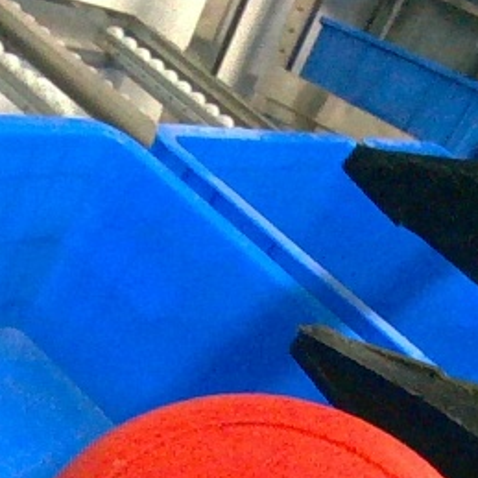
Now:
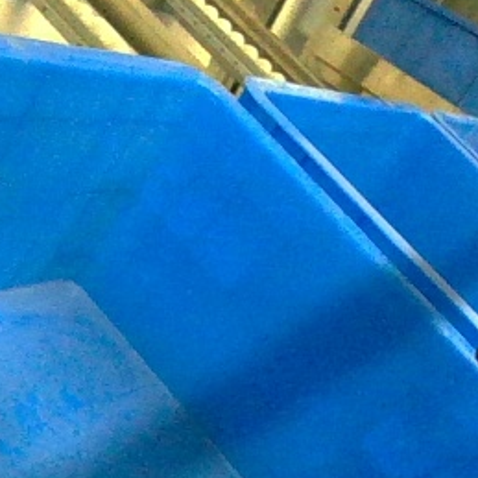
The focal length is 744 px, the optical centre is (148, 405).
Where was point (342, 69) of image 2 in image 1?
[294, 107]
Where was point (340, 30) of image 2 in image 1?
[287, 70]
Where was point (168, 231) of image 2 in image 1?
[95, 273]
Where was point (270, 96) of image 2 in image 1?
[180, 141]
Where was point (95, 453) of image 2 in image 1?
out of view
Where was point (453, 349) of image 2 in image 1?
hidden
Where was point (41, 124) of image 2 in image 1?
out of view
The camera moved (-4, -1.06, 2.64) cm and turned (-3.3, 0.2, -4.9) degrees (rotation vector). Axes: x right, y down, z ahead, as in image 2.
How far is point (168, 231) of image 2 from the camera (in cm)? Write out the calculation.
Same point in image 1: (95, 273)
Lens distortion: small
Corrected for the turn = (95, 273) rotated by (3.3, -0.2, 4.9) degrees = (105, 224)
Parallax in x = 105 − 168 = -63 px
Pixels from centre = 105 − 148 = -43 px
Depth = (focal length × move right − pixels from centre × move ahead) ÷ parallax = (744 × (-4) − (-43) × 2.64) ÷ (-63) = (-2976 − (-113.52)) ÷ (-63) = -2862.48 ÷ (-63) = 45.4 cm
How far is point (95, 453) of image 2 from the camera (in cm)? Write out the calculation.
Same point in image 1: out of view, so can't triangulate
Estimated depth ≈ 41.8 cm
